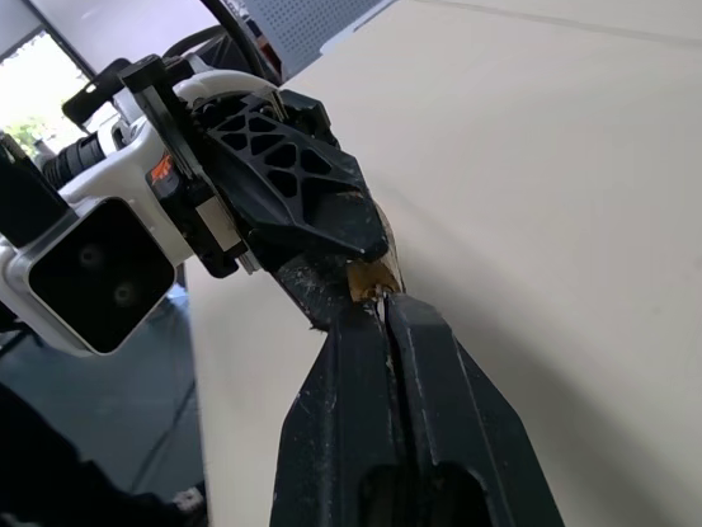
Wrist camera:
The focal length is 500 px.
Prompt: Verify: pixel (248, 263) has smaller depth from the camera than pixel (425, 428).
Response: No.

Prompt: Range to pixel (345, 250) in centimeters? Write numbers in words.
Response: Ten centimetres.

Prompt: How far back from the lens is pixel (452, 240) in centimeters? Write numbers in words.
Response: Thirty-one centimetres.

Prompt: How far is pixel (207, 257) from me, looking through this camera in centimeters? Write numbers in words.
Response: Sixteen centimetres.

